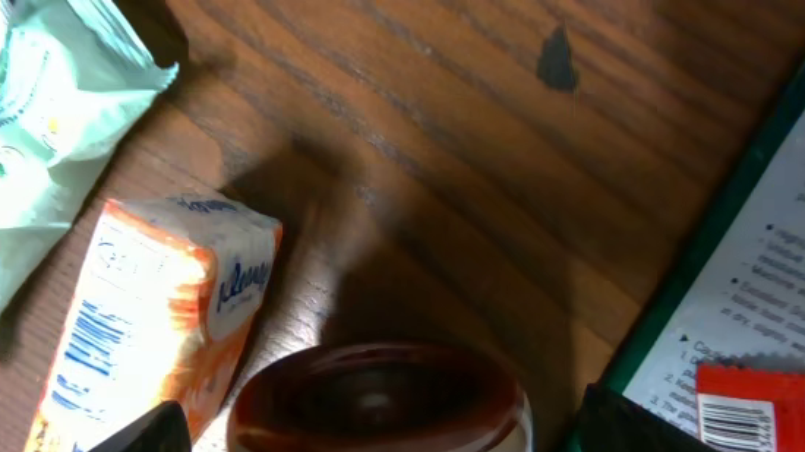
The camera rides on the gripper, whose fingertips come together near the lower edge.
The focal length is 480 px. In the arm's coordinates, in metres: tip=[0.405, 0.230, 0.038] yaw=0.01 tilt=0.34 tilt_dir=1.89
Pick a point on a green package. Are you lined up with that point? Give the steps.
Green package: pixel (35, 78)
Going straight down, the gripper lands at: (370, 434)
Gap right in the image ≈ -0.085 m
Gap up in the image ≈ 0.077 m
Image right, in the arm's axes = (cos(yaw), sin(yaw)) = (cos(0.01), sin(0.01)) = (1.000, 0.010)
Image up, in the arm's axes = (-sin(yaw), cos(yaw)) = (-0.010, 1.000)
Move = gap right × image right + gap up × image up = -0.085 × (1.000, 0.010) + 0.077 × (-0.010, 1.000) = (-0.086, 0.076) m
Target = tip + move = (0.405, 0.230) + (-0.086, 0.076) = (0.319, 0.306) m
Distance to move = √((-0.086)² + 0.076²) = 0.115 m
Lined up (within 0.02 m)? 0.115 ≥ 0.02, so no
